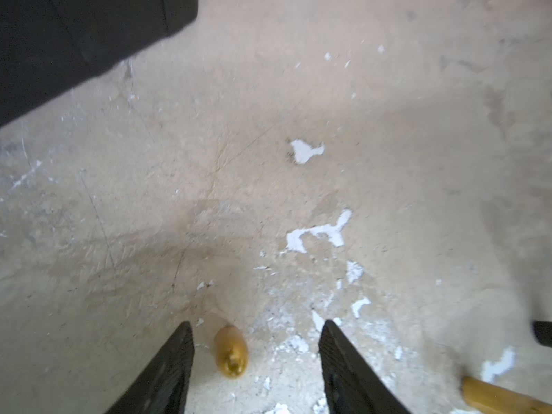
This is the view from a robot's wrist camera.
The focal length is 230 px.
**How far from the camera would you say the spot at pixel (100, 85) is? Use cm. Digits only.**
16.9

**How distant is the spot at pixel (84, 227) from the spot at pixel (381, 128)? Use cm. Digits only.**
25.5

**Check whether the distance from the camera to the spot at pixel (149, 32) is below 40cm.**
yep

